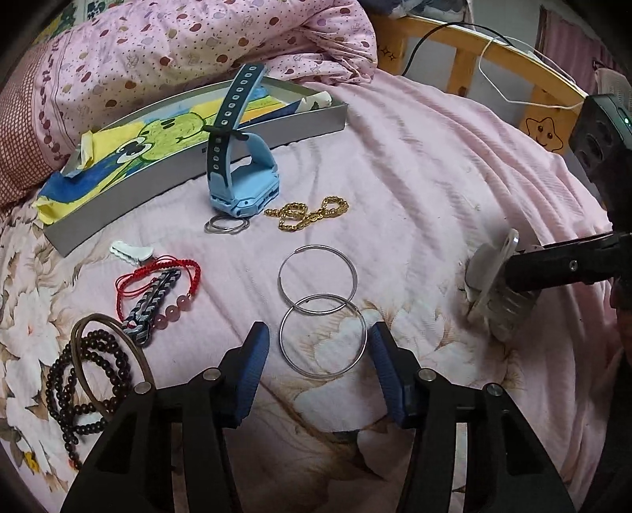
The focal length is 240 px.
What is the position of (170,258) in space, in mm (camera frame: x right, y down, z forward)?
(-92, -5, 132)

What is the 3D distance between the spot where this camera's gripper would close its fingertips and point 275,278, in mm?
36

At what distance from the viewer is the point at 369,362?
4.21 inches

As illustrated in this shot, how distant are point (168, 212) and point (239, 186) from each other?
2.41 inches

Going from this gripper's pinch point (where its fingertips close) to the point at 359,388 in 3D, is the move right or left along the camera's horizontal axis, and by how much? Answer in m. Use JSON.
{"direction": "right", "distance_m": 0.019}

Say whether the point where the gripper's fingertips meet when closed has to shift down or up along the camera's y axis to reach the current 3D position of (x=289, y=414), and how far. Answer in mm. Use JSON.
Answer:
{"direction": "down", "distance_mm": 29}

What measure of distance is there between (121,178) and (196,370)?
0.775ft

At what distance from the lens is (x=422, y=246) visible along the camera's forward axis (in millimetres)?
151

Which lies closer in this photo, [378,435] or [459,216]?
[378,435]

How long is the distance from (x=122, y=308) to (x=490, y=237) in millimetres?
264

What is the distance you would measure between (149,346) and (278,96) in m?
0.392

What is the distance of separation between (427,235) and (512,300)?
78 mm

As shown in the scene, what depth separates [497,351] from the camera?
0.350 feet

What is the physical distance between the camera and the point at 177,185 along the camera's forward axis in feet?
0.596

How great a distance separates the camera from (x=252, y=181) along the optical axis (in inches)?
6.47

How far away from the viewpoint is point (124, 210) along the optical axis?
15.6cm

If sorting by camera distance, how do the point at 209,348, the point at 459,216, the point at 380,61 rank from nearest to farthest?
the point at 209,348 < the point at 459,216 < the point at 380,61

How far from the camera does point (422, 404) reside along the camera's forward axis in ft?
0.198

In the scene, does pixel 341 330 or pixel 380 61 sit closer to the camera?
pixel 341 330

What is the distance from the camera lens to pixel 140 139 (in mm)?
246

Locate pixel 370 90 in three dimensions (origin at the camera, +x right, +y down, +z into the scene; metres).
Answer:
(0.097, -0.322, 0.353)

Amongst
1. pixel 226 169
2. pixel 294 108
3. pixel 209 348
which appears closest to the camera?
pixel 209 348

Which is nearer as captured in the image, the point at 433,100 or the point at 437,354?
the point at 437,354

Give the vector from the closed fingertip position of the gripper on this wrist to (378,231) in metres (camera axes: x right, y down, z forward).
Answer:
(0.041, -0.057, 0.027)

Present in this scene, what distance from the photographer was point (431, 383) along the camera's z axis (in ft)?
0.214

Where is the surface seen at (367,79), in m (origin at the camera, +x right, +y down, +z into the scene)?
(0.104, -0.392, 0.391)

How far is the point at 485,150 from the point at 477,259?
20.7 centimetres
